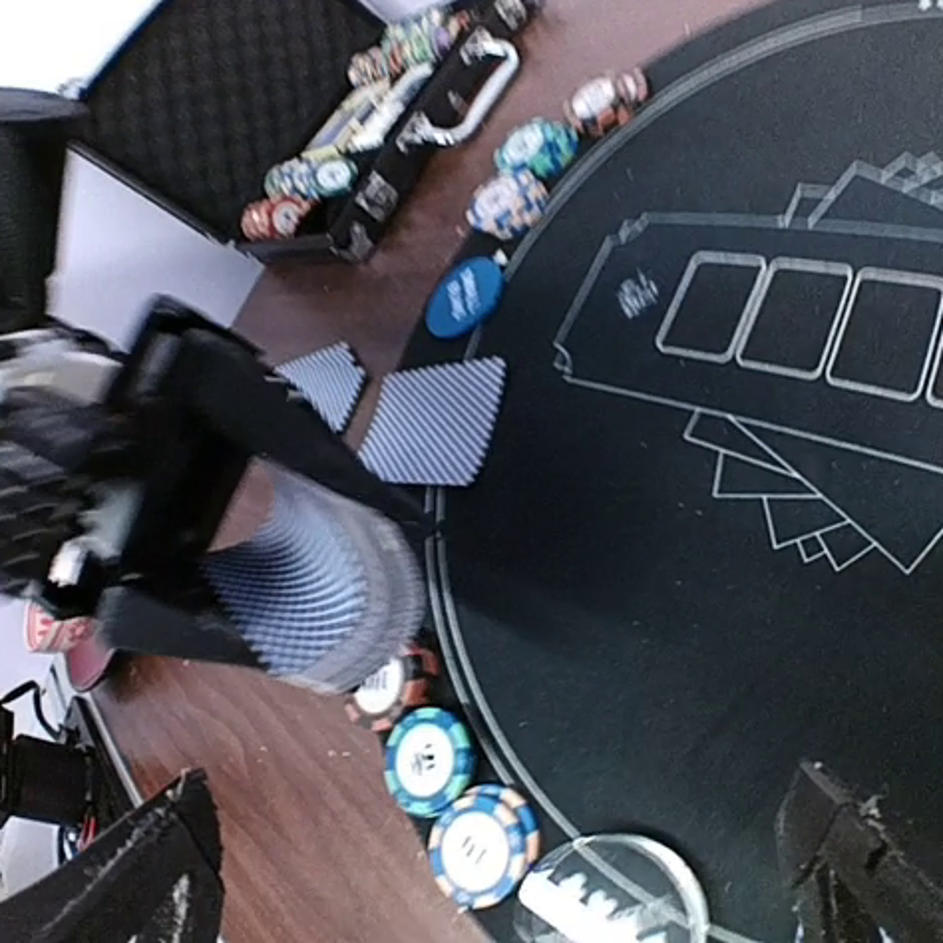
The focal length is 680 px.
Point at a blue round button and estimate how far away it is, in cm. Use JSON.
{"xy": [466, 297], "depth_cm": 34.0}
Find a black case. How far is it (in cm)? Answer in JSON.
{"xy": [231, 76], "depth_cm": 53.8}
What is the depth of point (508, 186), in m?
0.34
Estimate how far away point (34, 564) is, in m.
0.11
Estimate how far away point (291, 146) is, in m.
0.59
